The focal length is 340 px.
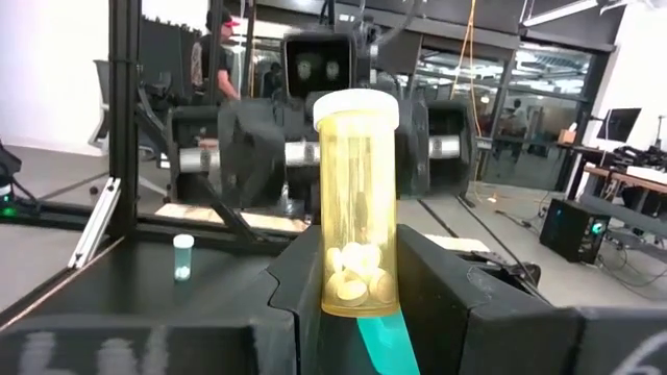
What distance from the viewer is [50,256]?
1.677 feet

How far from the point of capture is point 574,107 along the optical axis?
4.576 m

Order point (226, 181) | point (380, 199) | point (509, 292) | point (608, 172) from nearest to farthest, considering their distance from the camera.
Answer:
point (509, 292), point (380, 199), point (226, 181), point (608, 172)

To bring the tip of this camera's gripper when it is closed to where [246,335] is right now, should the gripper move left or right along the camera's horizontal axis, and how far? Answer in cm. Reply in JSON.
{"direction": "left", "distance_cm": 1.9}

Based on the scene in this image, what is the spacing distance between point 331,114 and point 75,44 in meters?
4.391

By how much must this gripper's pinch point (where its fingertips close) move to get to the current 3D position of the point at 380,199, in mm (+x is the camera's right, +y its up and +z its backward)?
(3, 14, 12)

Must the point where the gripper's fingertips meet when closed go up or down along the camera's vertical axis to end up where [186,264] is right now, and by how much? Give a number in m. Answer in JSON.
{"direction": "down", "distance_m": 0.099}

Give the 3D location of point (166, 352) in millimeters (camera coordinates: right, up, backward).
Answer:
(-17, -17, -34)

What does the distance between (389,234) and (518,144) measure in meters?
5.270

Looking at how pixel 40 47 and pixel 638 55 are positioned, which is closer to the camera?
pixel 40 47

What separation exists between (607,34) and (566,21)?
1.869 ft

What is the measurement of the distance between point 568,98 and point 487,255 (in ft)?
16.317

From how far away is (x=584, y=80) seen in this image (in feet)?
14.792

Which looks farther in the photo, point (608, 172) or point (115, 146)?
point (608, 172)

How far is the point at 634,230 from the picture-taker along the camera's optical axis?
3018 millimetres

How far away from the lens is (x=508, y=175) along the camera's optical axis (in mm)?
4773

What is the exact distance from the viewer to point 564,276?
2604 mm

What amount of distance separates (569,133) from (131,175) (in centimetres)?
422.5

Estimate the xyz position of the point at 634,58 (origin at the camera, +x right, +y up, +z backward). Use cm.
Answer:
(367.8, 153.3, -410.6)

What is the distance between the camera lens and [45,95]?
3448 millimetres

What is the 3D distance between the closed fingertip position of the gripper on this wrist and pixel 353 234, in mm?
16

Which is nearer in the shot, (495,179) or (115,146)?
(115,146)

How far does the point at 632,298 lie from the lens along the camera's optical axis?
241.2 centimetres

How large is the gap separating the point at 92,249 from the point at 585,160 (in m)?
4.258

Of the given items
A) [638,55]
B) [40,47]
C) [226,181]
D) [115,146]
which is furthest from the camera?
[638,55]

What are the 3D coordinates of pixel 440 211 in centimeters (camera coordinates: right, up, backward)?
(117.8, -29.3, -370.1)

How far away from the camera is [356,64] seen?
0.221m
